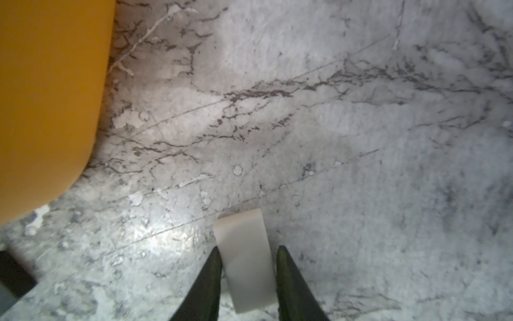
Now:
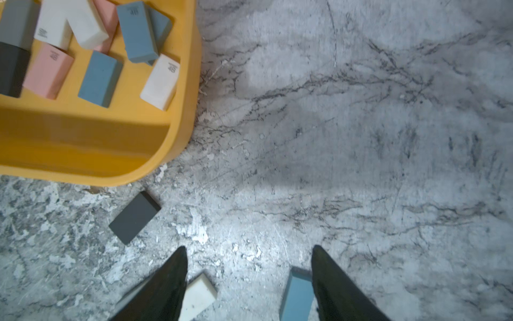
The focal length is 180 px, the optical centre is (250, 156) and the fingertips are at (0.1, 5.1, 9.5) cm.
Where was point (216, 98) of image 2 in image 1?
[152, 84]
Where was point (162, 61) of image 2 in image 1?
out of view
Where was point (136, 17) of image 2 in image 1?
out of view
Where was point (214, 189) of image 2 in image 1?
[139, 257]
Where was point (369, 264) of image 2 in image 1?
out of view
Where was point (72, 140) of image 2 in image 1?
out of view
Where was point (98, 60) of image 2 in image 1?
out of view
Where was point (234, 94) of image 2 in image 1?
[189, 79]
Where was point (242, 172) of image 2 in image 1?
[195, 233]
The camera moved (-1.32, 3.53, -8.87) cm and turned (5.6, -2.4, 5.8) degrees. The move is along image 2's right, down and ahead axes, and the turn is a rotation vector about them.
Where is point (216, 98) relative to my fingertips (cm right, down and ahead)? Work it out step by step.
Match in image 1: (152, 84)
Lens distortion: small
With the camera's turn undone = (152, 84) rotated by (-5.6, 2.4, -5.8) degrees = (159, 114)
Shift in x = 159 - 216 = -57 px
Pixels from centre = 159 - 250 = -91 px
Depth = (focal length · move right - pixels from centre · move ahead) / shift = (180 · (-1.32) - (-91) · (-8.87)) / (-57) = (-237.6 - 807.17) / (-57) = -1044.77 / (-57) = 18.3 cm
Right of the camera ≈ -3.4 cm
Down from the camera ≈ -5.4 cm
From the fingertips = (right, down, depth) - fingertips = (-3.4, -5.4, 18.3) - (0.1, 5.1, 9.5) = (-3.5, -10.5, 8.8) cm
Between the fingers? no
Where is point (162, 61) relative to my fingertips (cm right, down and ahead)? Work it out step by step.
Match in image 1: out of view, so can't triangulate
Estimated depth ≈ 17.0 cm
Right of the camera ≈ -8.3 cm
Down from the camera ≈ -8.3 cm
From the fingertips = (right, down, depth) - fingertips = (-8.3, -8.3, 17.0) - (0.1, 5.1, 9.5) = (-8.4, -13.4, 7.5) cm
Between the fingers? no
